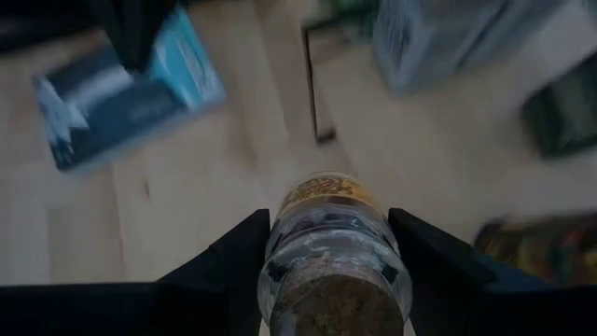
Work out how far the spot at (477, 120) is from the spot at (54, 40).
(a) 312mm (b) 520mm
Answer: b
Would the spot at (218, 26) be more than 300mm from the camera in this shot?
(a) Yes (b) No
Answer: a
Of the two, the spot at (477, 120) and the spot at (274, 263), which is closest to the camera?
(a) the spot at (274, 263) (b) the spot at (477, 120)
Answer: a
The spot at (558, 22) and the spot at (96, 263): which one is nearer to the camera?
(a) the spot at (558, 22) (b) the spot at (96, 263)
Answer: a
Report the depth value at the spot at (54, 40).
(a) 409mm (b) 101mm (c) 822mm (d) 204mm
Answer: a
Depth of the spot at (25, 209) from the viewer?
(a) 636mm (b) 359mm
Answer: b
